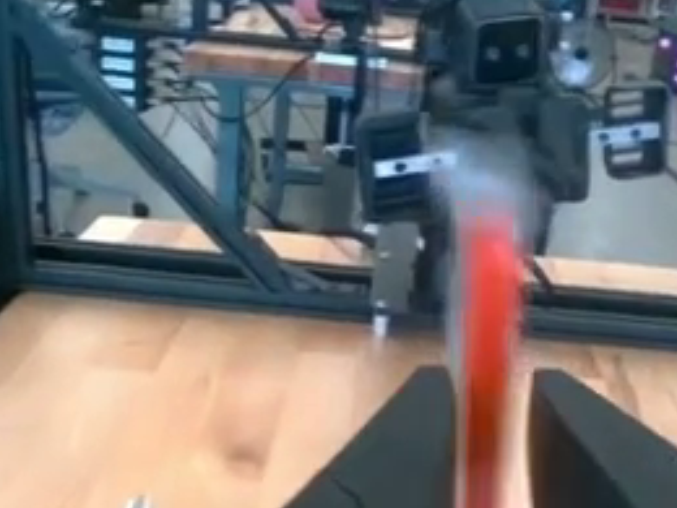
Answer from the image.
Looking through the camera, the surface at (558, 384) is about 10 centimetres away.
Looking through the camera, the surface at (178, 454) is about 53 centimetres away.
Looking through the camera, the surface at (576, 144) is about 46 centimetres away.
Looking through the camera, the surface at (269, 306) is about 71 centimetres away.
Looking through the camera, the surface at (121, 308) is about 71 centimetres away.
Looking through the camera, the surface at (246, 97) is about 207 centimetres away.
